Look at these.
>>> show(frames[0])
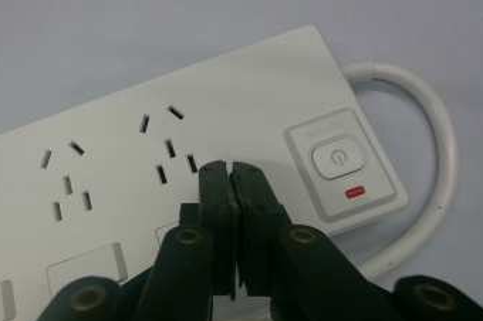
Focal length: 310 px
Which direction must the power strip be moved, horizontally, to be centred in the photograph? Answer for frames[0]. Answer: right
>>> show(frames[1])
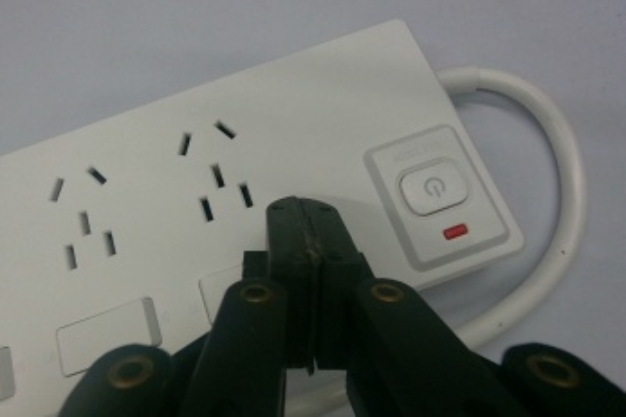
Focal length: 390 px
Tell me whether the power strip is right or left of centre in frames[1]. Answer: left
